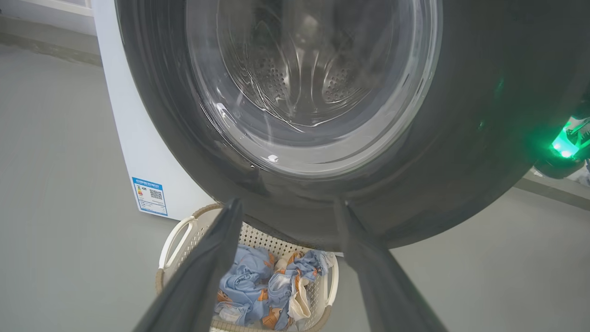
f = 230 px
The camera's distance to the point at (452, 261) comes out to 704 mm.
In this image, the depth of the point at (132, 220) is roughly 548 mm.
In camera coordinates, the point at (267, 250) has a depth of 542 mm.
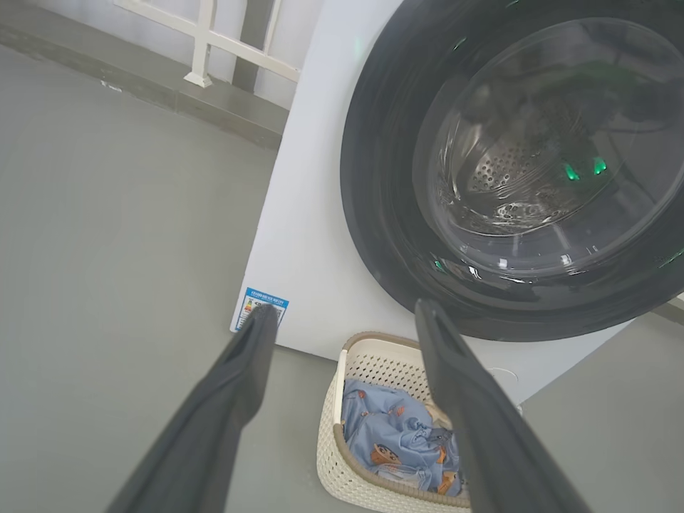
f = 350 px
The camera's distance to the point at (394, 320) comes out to 550 mm.
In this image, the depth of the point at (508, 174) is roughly 443 mm.
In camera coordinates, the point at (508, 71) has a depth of 341 mm.
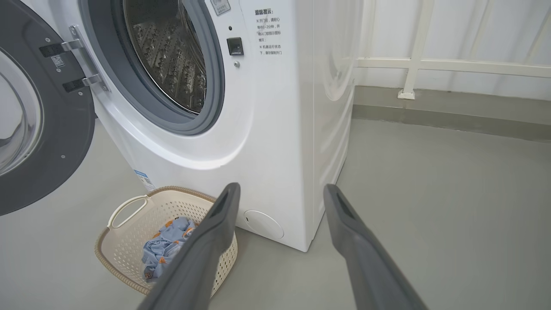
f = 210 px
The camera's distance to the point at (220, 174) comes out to 454 mm.
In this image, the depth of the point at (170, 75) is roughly 515 mm.
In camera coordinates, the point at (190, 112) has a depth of 476 mm.
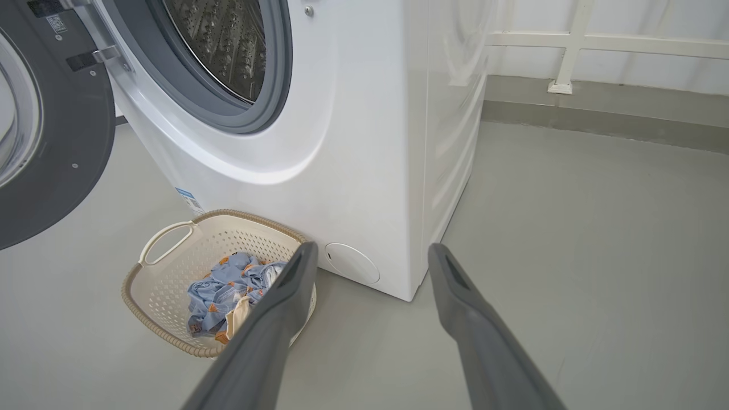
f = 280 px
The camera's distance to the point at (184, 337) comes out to 403 mm.
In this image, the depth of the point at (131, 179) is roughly 976 mm.
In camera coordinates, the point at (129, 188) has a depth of 928 mm.
